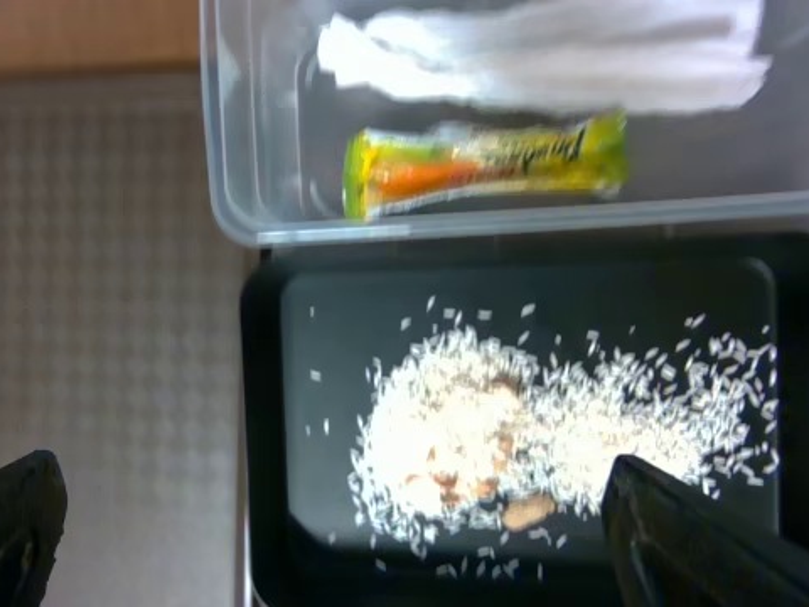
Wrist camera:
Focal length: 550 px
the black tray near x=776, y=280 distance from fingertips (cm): 27
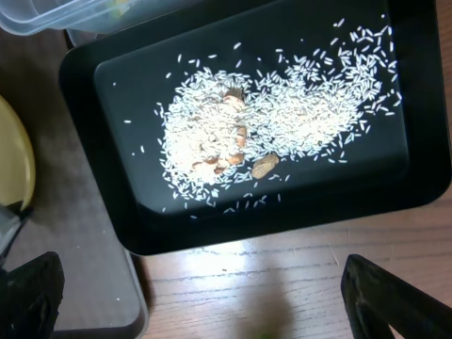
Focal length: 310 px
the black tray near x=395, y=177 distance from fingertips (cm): 24
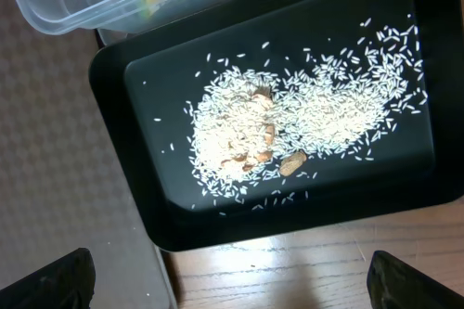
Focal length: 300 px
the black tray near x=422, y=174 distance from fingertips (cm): 24
